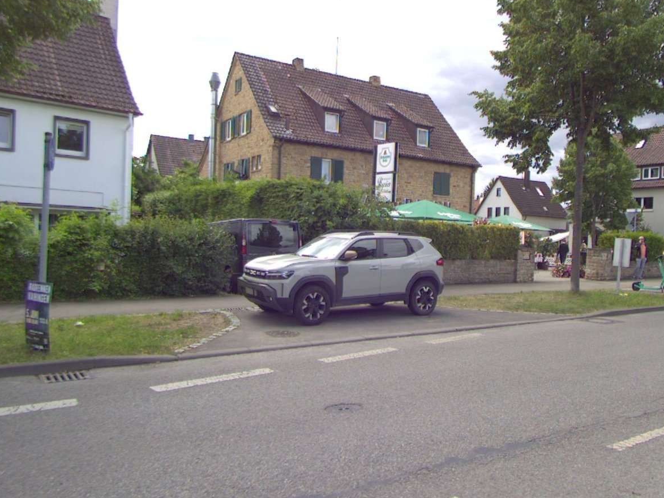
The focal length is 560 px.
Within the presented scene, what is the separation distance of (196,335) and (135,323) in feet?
5.59

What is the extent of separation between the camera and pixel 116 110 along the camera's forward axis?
73.7 ft

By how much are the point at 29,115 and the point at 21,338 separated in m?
16.3

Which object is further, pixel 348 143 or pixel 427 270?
pixel 348 143

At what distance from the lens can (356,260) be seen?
34.6 feet

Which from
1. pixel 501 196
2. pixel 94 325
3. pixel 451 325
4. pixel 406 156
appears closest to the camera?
pixel 94 325

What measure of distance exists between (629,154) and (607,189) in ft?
22.1

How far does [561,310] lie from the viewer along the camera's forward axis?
12.0 meters

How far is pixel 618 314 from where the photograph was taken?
11.6 meters

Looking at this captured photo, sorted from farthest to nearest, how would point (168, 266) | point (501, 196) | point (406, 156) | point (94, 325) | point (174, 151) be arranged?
1. point (501, 196)
2. point (174, 151)
3. point (406, 156)
4. point (168, 266)
5. point (94, 325)

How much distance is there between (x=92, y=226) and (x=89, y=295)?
5.10 feet

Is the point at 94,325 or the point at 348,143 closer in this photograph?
the point at 94,325

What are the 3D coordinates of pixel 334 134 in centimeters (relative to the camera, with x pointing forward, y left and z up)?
(3205, -19, 635)

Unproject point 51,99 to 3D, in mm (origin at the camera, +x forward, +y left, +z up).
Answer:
(21115, 10388, 5332)

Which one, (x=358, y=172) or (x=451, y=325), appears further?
(x=358, y=172)

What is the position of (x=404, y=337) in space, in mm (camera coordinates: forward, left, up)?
(8812, -1149, -1346)

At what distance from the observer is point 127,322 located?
953 cm

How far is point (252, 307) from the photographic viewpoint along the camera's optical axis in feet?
36.8

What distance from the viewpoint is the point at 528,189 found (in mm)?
65943

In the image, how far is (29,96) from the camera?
67.9 ft

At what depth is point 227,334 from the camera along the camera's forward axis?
8.49m

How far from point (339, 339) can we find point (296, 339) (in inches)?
25.8

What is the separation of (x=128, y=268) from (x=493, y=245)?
491 inches
